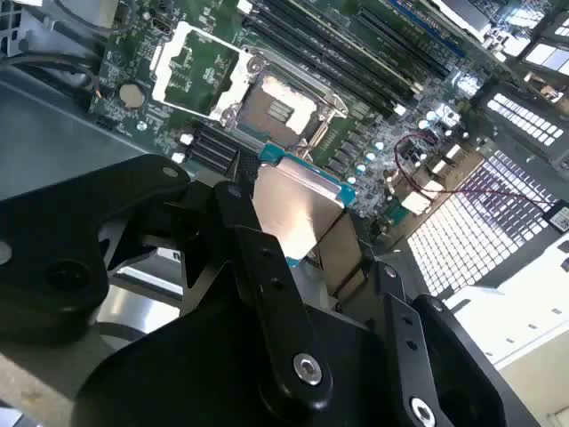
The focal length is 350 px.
Camera distance of the point at (x=511, y=152)? Use a full sentence.
Looking through the camera, the point at (x=511, y=152) is about 0.270 m away.
Could you figure out which of the point at (x=408, y=252) and the point at (x=72, y=318) is farther away? Use a full sentence.
Between the point at (x=408, y=252) and the point at (x=72, y=318), the greater distance from the camera belongs to the point at (x=408, y=252).
Would you say the point at (x=191, y=60) is behind the point at (x=161, y=334), depth-wise, from the camera's view?
yes
Report the depth difference of the point at (x=407, y=65) with respect to the point at (x=513, y=400). Use a full sentence.
Measured from the camera, the point at (x=407, y=65) sits behind the point at (x=513, y=400) by 0.189 m.
How far does the point at (x=72, y=318) sit from the point at (x=191, y=60)? Use a full sentence.
The real-world distance between the point at (x=191, y=60) and the point at (x=72, y=318) is approximately 0.266 m.
Length of the straight line joining the point at (x=511, y=152) and the point at (x=161, y=334)? Use a full sentence.
The segment joining the point at (x=511, y=152) and the point at (x=161, y=334) has a length of 0.295 m.
